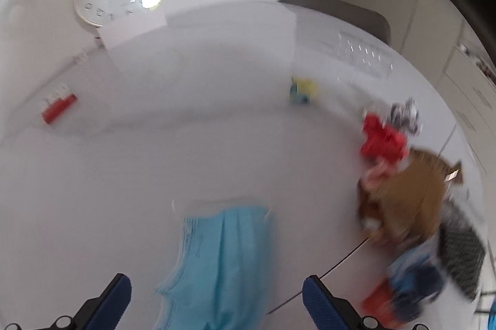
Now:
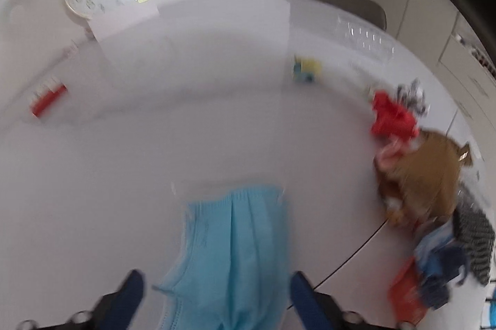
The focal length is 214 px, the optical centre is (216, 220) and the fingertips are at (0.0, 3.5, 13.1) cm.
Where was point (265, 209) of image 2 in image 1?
[252, 227]
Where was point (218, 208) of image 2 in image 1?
[211, 224]
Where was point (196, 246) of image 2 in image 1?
[190, 257]
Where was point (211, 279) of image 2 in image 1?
[200, 285]
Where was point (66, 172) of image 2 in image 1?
[75, 181]
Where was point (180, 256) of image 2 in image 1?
[177, 264]
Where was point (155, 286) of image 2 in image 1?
[155, 289]
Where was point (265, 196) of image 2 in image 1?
[252, 215]
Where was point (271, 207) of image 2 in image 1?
[256, 226]
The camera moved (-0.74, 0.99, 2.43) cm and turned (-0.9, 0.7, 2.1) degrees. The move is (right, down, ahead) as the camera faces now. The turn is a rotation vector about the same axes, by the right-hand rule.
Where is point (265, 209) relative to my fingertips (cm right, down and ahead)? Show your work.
Same point in image 1: (252, 227)
Lens distortion: small
Corrected for the turn = (252, 227) rotated by (0.9, -0.7, -2.1) degrees = (249, 222)
Parallax in x = 249 - 265 = -16 px
Pixels from centre = 249 - 216 = 33 px
Depth = (focal length * move right - pixels from centre * move ahead) / parallax = (214 * (-0.74) - 33 * 2.43) / (-16) = (-158.36 - 80.19) / (-16) = -238.55 / (-16) = 14.9 cm
Right of the camera = (x - centre x) * depth / focal length = (265 - 216) * 14.9 / 214 = 3.4 cm
Down from the camera = (y - centre y) * depth / focal length = (209 - 220) * 14.9 / 214 = -0.8 cm
From the fingertips = (right, down, depth) - fingertips = (3.4, -0.8, 14.9) - (0.0, 3.5, 13.1) = (3.4, -4.3, 1.8) cm
Between the fingers? no
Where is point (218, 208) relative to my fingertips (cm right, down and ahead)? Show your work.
Same point in image 1: (211, 224)
Lens distortion: small
Corrected for the turn = (211, 224) rotated by (0.9, -0.7, -2.1) degrees = (208, 221)
Parallax in y = 221 - 208 = 13 px
Pixels from centre = 221 - 220 = 1 px
Depth = (focal length * move down - pixels from centre * move ahead) / parallax = (214 * 0.99 - 1 * 2.43) / 13 = (211.86 - 2.43) / 13 = 209.43 / 13 = 16.1 cm
Right of the camera = (x - centre x) * depth / focal length = (218 - 216) * 16.1 / 214 = 0.2 cm
Down from the camera = (y - centre y) * depth / focal length = (208 - 220) * 16.1 / 214 = -0.9 cm
From the fingertips = (right, down, depth) - fingertips = (0.2, -0.9, 16.1) - (0.0, 3.5, 13.1) = (0.2, -4.4, 3.0) cm
Between the fingers? no
